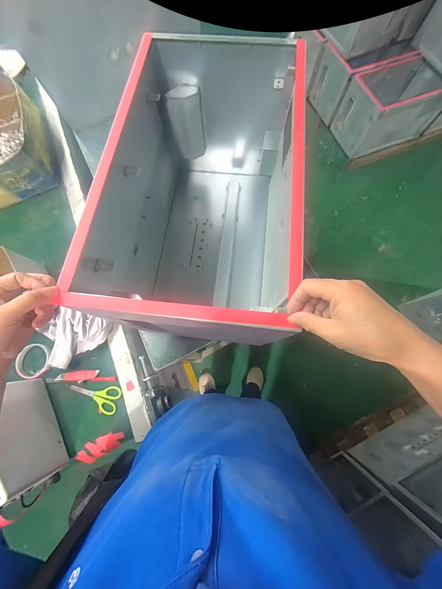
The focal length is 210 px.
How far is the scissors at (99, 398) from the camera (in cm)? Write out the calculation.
Edges: (70, 388), (120, 389)
Real span parallel to the image plane ≈ 12.2 cm
Span in the image = √((120 − 70)² + (389 − 388)²) = 50 px
Distance = focal length × real span / span in the image = 210 × 12.2 / 50 = 51.2 cm
